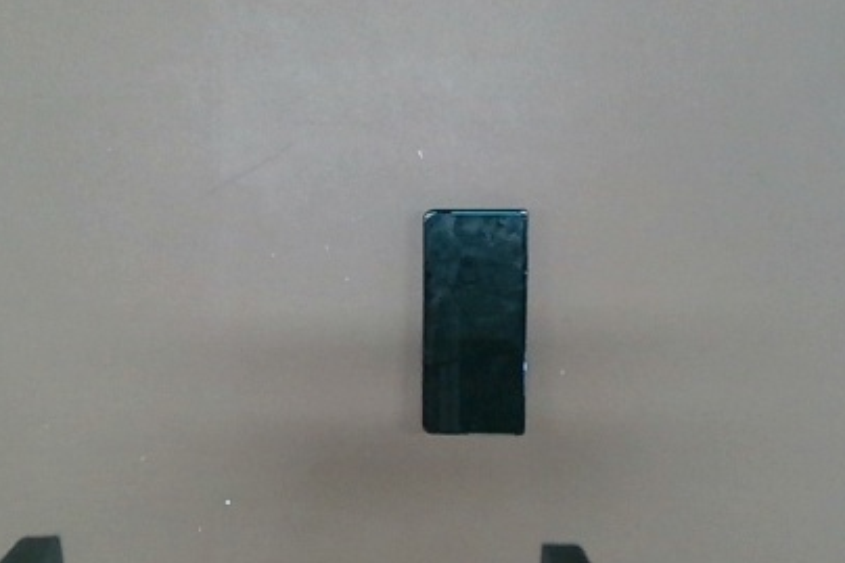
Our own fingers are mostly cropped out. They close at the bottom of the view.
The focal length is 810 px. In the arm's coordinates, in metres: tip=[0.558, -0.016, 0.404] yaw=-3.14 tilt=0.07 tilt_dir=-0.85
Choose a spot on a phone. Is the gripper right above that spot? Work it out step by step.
Phone: at (475, 254)
Spot straight below the gripper: (369, 315)
Offset right in the picture ≈ 0.074 m
Offset up in the picture ≈ 0.043 m
Picture right, in the arm's axes = (cos(yaw), sin(yaw)) = (cos(-3.14), sin(-3.14)) = (-1.000, -0.002)
Picture up, in the arm's axes = (-sin(yaw), cos(yaw)) = (0.002, -1.000)
Move = offset right × picture right + offset up × picture up = 0.074 × (-1.000, -0.002) + 0.043 × (0.002, -1.000) = (-0.074, -0.043) m
Target = tip + move = (0.558, -0.016) + (-0.074, -0.043) = (0.484, -0.059) m
Length of the move = √((-0.074)² + (-0.043)²) = 0.086 m
Lined up (within 0.02 m)? 0.086 ≥ 0.02, so no
